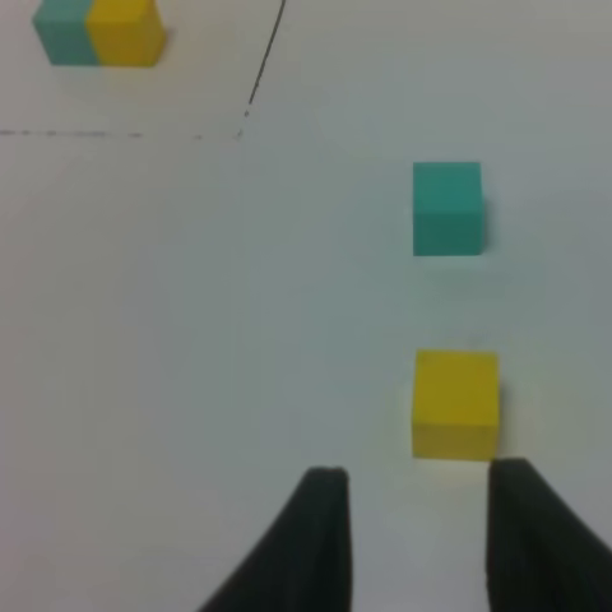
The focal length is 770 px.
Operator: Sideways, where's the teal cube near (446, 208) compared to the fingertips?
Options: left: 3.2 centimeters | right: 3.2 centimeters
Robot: right: 3.2 centimeters
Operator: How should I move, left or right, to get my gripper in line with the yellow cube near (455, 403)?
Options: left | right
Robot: right
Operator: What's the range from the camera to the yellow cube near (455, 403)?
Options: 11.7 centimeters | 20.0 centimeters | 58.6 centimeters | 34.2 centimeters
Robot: 34.2 centimeters
